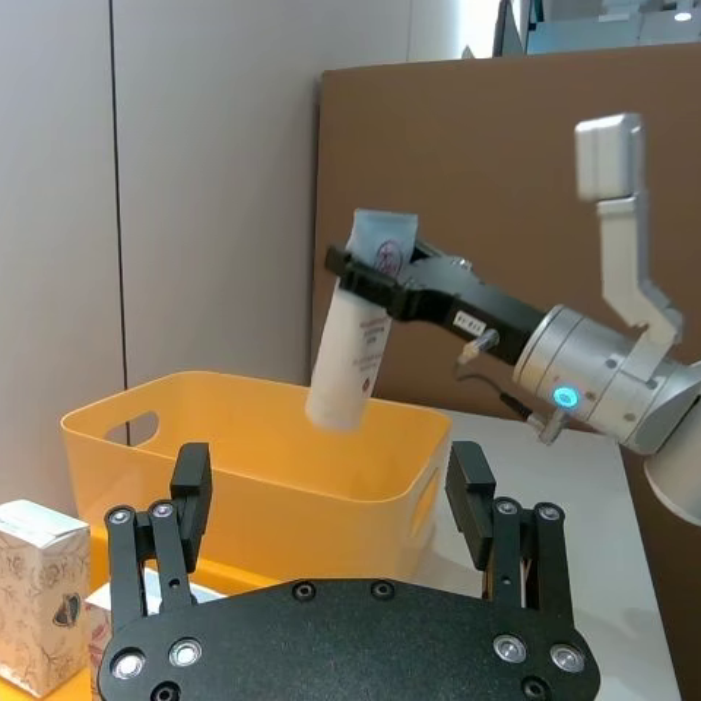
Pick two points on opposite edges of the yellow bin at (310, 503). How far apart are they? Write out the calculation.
Physical size ≈ 29.7 cm
Opposite edges: (67, 444), (431, 507)
Apparent size = √((431 - 67)² + (507 - 444)²) = 369 px
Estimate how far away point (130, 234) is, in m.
0.569
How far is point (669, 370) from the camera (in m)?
0.313
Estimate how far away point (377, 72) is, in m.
0.835
